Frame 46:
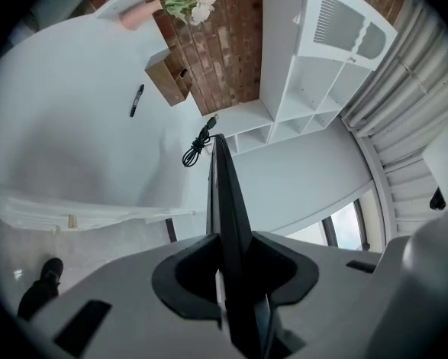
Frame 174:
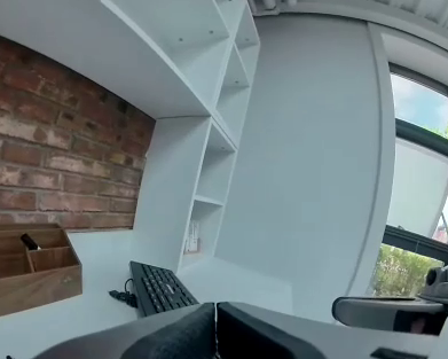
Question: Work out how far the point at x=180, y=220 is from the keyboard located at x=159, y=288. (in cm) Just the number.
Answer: 22.6

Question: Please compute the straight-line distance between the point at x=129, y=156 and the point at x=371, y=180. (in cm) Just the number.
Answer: 125.7

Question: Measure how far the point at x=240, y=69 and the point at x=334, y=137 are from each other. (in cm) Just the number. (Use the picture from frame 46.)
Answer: 155.3

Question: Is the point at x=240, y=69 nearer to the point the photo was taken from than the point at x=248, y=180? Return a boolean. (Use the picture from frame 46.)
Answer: true

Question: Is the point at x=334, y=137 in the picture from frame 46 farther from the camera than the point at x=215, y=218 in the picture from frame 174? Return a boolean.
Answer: true

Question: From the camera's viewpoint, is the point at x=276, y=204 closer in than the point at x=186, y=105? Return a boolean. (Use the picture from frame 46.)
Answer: false

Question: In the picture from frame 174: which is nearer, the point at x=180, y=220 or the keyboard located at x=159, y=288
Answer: keyboard located at x=159, y=288

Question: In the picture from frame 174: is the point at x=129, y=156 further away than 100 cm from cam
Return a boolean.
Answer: false

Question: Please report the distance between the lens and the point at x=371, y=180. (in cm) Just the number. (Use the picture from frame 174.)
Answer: 87.0

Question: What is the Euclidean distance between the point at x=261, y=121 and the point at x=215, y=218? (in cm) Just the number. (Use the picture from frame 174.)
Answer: 73.7

